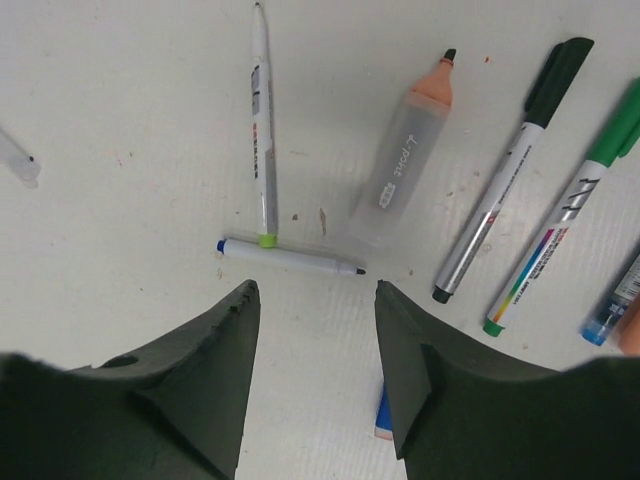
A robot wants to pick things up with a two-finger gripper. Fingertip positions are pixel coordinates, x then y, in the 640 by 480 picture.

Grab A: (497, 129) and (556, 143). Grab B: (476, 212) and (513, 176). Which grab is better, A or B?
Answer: A

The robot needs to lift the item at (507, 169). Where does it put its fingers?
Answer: [[472, 167], [532, 194]]

